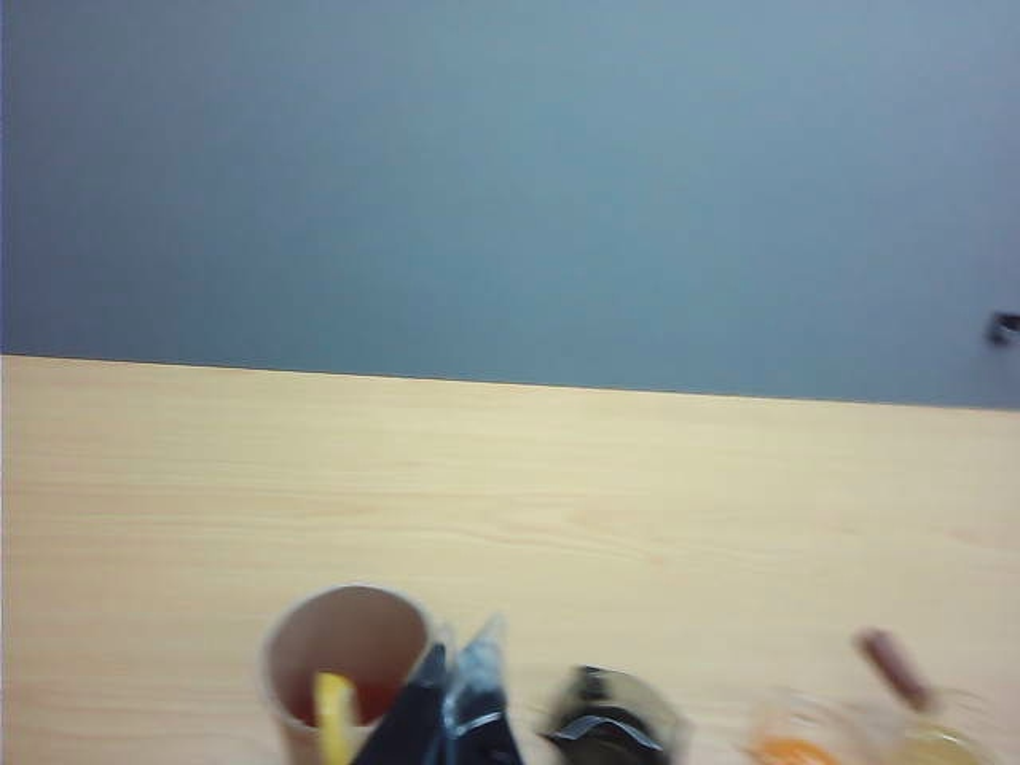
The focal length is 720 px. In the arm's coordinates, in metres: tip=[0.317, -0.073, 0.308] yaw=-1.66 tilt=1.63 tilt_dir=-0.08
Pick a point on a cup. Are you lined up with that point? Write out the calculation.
Cup: pixel (367, 633)
Going straight down, the gripper lands: below the image
Gap right in the image: about -0.054 m
Gap up in the image: about 0.187 m
Image right, in the arm's axes = (cos(yaw), sin(yaw)) = (cos(-1.66), sin(-1.66)) = (-0.089, -0.996)
Image up, in the arm's axes = (-sin(yaw), cos(yaw)) = (0.996, -0.089)
Move = gap right * image right + gap up * image up = -0.054 * (-0.089, -0.996) + 0.187 * (0.996, -0.089) = (0.191, 0.037) m
New position = tip + move = (0.317, -0.073) + (0.191, 0.037) = (0.508, -0.036) m
Distance to move = sqrt(0.191^2 + 0.037^2) = 0.195 m
Lined up (within 0.02 m)? 0.195 >= 0.02, so no
